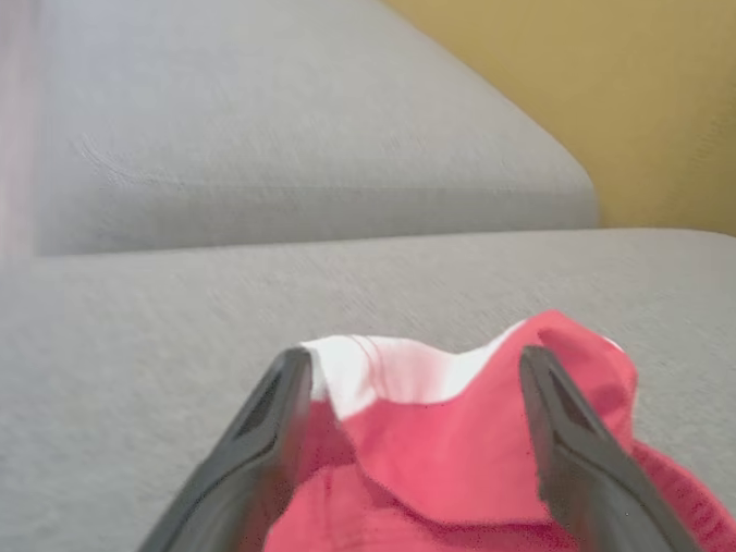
The camera sees the point at (46, 400) at a depth of 0.189 m.
As far as I can tell, the point at (168, 34) is 0.586 m from the camera.
The point at (377, 255) has a depth from the camera of 0.322 m.
Comparing the point at (185, 424) and the point at (83, 295), the more distant object is the point at (83, 295).
The actual distance between the point at (130, 94) and the point at (377, 255) is close to 0.288 m.
